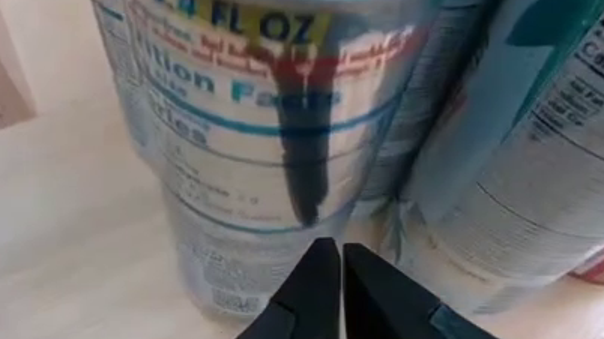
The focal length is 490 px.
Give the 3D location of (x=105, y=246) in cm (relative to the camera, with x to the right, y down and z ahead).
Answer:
(-7.1, 2.8, 17.7)

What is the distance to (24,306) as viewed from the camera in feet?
0.531

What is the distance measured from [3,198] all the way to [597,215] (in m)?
0.192

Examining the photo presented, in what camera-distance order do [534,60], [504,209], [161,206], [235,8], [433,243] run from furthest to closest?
[161,206] > [433,243] > [504,209] > [534,60] > [235,8]

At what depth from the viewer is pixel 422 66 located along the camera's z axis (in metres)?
0.126

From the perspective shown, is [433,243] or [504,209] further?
[433,243]

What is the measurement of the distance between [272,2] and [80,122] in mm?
163

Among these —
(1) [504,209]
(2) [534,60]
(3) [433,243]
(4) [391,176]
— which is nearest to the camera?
(2) [534,60]

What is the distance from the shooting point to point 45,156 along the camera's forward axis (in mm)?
195

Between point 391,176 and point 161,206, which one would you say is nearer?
point 391,176

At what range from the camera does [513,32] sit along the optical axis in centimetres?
9.6

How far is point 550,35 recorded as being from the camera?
3.39 inches

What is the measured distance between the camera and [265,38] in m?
0.074

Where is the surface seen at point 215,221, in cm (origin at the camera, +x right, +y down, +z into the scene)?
(-2.1, 1.3, 11.9)

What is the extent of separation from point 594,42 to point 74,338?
165 millimetres

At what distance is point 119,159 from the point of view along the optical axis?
0.650 feet

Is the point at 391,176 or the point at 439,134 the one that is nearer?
the point at 439,134

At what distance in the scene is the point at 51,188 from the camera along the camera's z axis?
187mm

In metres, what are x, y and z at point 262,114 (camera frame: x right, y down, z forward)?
(-0.007, -0.010, 0.087)

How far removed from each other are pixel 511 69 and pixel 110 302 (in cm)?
14.4

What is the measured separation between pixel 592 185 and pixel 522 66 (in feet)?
0.091

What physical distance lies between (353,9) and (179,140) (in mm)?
46

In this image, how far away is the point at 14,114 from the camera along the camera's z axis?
0.845ft
